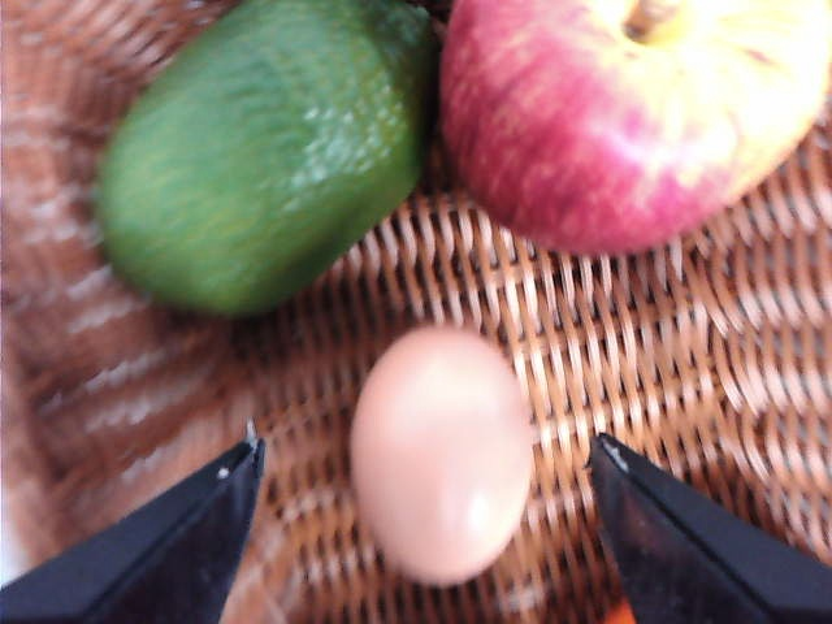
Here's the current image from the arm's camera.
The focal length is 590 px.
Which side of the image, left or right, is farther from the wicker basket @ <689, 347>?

Left.

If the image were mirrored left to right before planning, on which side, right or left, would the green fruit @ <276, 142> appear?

Right.

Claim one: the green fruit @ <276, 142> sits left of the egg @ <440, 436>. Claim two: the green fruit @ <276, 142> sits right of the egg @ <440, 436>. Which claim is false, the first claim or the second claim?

The second claim.

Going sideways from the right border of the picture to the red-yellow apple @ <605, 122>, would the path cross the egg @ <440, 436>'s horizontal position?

No.

